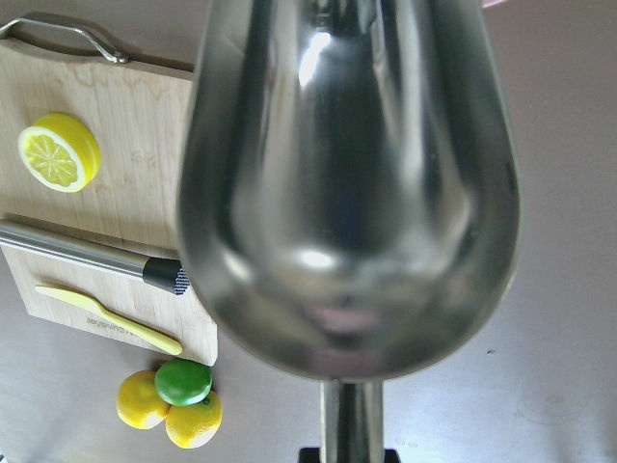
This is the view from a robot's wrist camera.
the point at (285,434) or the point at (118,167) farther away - the point at (285,434)
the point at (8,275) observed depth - 52.2 cm
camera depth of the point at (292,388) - 51.9 cm
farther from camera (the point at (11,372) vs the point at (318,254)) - the point at (11,372)
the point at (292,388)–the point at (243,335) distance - 43.1 cm
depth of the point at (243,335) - 11.7 cm
